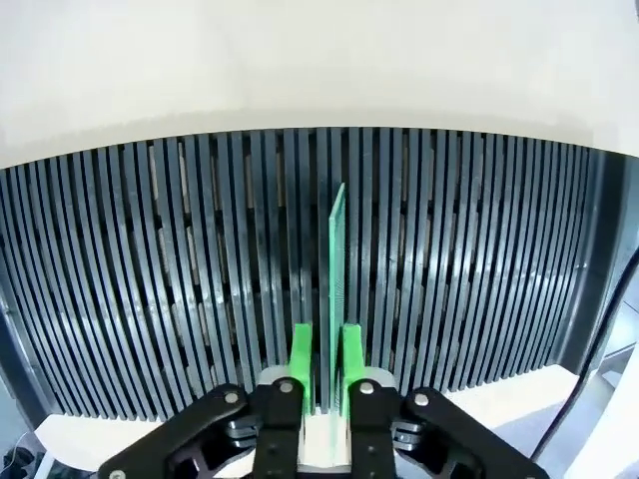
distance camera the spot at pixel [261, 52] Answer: 167 millimeters
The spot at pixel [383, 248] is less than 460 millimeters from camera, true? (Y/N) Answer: Y
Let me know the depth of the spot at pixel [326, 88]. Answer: 179 millimeters
